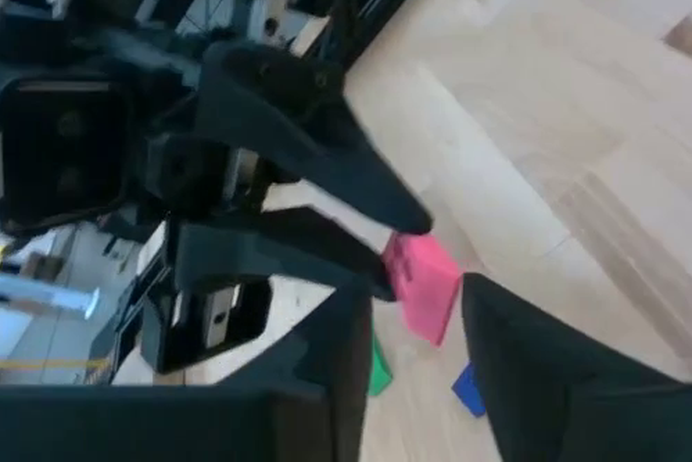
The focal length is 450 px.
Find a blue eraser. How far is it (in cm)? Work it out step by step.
Location: (465, 394)
Edges: (461, 374), (473, 413)
Size in the image = √((473 − 461)² + (413 − 374)²) = 41 px
True size ≈ 1.9 cm
Distance = focal length × true size / size in the image = 450 × 1.9 / 41 = 20.9 cm
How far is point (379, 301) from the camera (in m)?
0.301
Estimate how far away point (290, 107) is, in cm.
15.4
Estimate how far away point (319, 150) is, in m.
0.133
